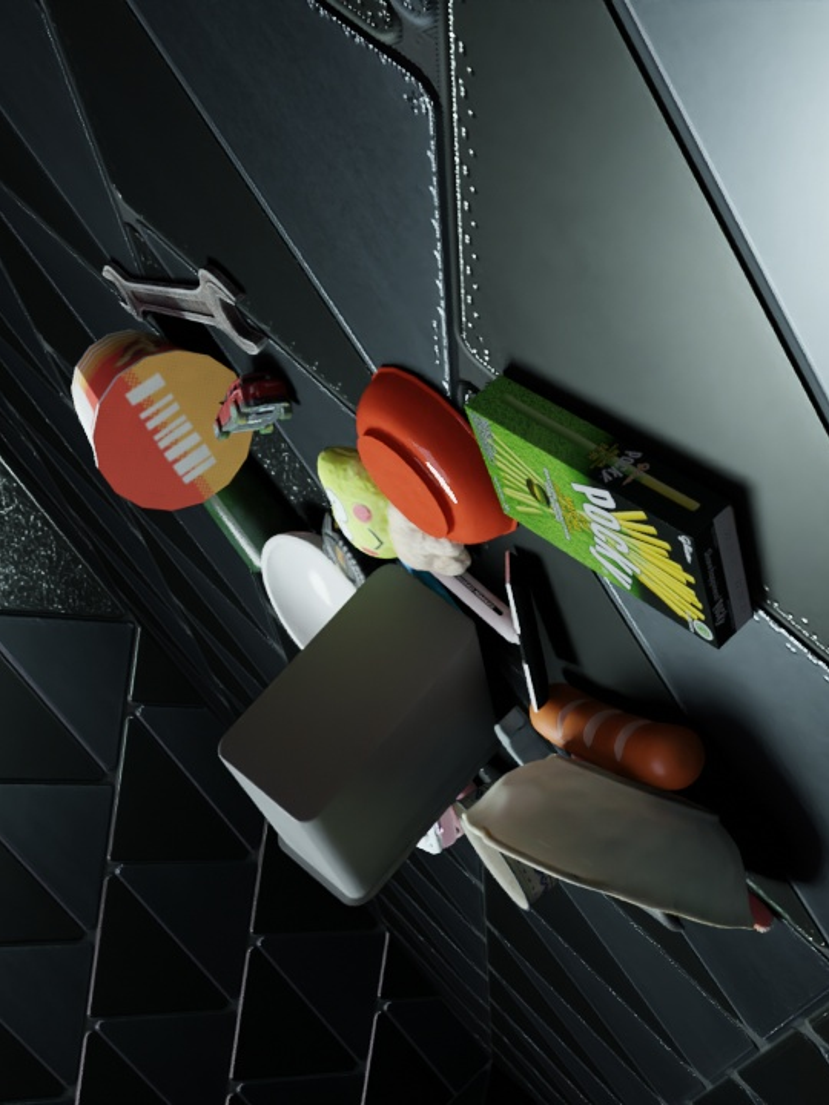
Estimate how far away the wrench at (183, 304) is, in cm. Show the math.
Opposite edges: (103, 278), (260, 331)
True span across the view: about 12.2 cm
Span in pixels = sqrt((260 - 103)^2 + (331 - 278)^2) = 166 px
Focal length: about 1410 px
Distance = focal length * true span / span in pixels = 1410 * 12.2 / 166 = 103.6 cm
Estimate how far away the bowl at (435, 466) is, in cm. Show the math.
Opposite edges: (381, 366), (465, 545)
True span across the view: about 11.4 cm
Span in pixels = sqrt((465 - 381)^2 + (545 - 366)^2) = 198 px
Distance = focal length * true span / span in pixels = 1410 * 11.4 / 198 = 81.2 cm
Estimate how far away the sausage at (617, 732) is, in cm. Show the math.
Opposite edges: (532, 712), (702, 772)
True span across the view: about 11.2 cm
Span in pixels = sqrt((702 - 532)^2 + (772 - 712)^2) = 180 px
Distance = focal length * true span / span in pixels = 1410 * 11.2 / 180 = 87.7 cm
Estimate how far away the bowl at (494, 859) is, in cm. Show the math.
Opposite edges: (459, 796), (537, 900)
True span across the view: about 11.4 cm
Span in pixels = sqrt((537 - 459)^2 + (900 - 796)^2) = 130 px
Distance = focal length * true span / span in pixels = 1410 * 11.4 / 130 = 123.6 cm
